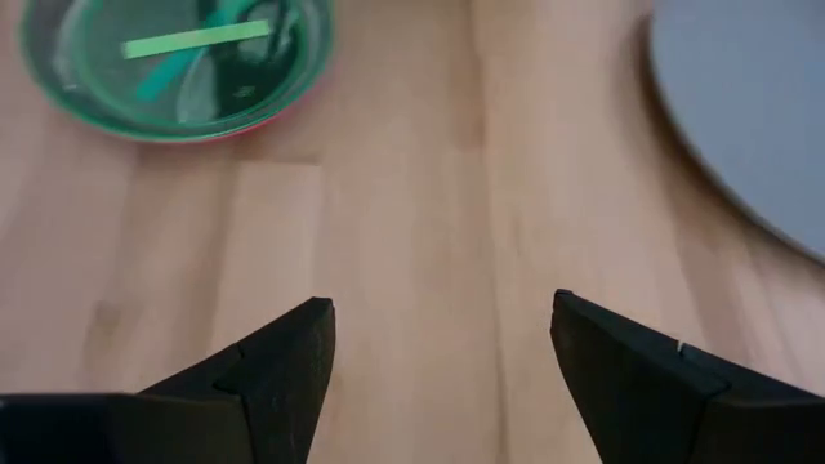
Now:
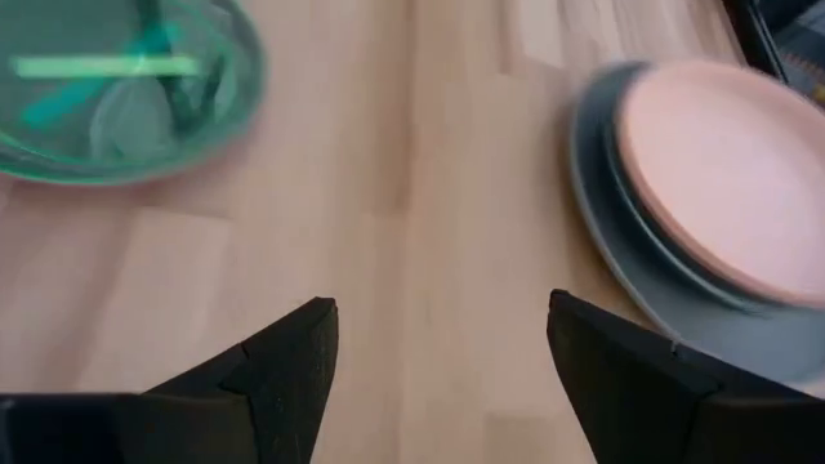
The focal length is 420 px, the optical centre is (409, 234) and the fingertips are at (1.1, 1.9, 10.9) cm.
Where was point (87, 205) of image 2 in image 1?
[196, 163]
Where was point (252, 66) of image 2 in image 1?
[320, 16]
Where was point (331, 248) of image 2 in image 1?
[417, 185]
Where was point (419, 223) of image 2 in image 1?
[500, 154]
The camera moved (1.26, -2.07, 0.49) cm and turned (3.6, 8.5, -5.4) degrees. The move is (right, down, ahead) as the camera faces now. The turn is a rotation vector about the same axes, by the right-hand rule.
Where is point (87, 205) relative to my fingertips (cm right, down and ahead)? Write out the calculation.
In image 1: (196, 163)
Lens distortion: small
Corrected for the turn = (196, 163) rotated by (-3.6, -8.5, 5.4) degrees = (121, 160)
Disparity in y = 160 - 205 = -45 px
Pixels from centre = 160 - 234 = -74 px
Depth = (focal length × move down - pixels from centre × move ahead) / disparity = (420 × (-2.07) - (-74) × 0.49) / (-45) = (-869.4 - (-36.26)) / (-45) = -833.14 / (-45) = 18.5 cm
Right of the camera ≈ -14.4 cm
Down from the camera ≈ -1.3 cm
From the fingertips = (right, down, depth) - fingertips = (-14.4, -1.3, 18.5) - (1.1, 1.9, 10.9) = (-15.5, -3.2, 7.6) cm
Between the fingers? no
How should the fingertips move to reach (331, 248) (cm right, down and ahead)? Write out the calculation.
In image 1: (417, 185)
Lens distortion: small
Corrected for the turn = (417, 185) rotated by (-3.6, -8.5, 5.4) degrees = (358, 209)
Disparity in y = 209 - 248 = -39 px
Pixels from centre = 209 - 234 = -25 px
Depth = (focal length × move down - pixels from centre × move ahead) / disparity = (420 × (-2.07) - (-25) × 0.49) / (-39) = (-869.4 - (-12.25)) / (-39) = -857.15 / (-39) = 22.0 cm
Right of the camera = (x - centre x) × depth / focal length = (331 - 409) × 22.0 / 420 = -4.1 cm
Down from the camera = (y - centre y) × depth / focal length = (248 - 234) × 22.0 / 420 = 0.7 cm
From the fingertips = (right, down, depth) - fingertips = (-4.1, 0.7, 22.0) - (1.1, 1.9, 10.9) = (-5.2, -1.2, 11.1) cm
Between the fingers? no
